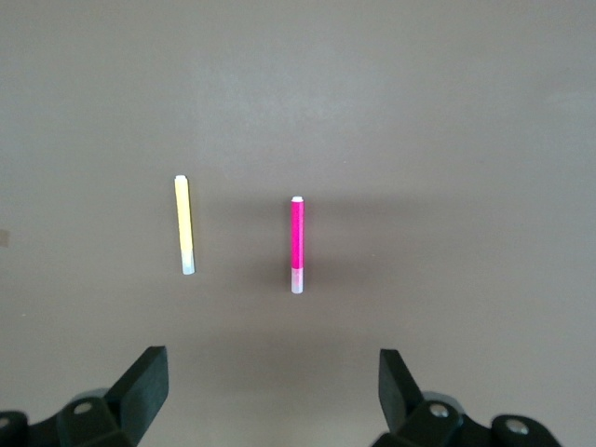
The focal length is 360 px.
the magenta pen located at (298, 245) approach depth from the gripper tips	31.8 cm.
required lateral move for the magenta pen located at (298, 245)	Right.
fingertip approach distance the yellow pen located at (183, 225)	32.1 cm.
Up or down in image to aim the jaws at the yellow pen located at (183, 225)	Up.
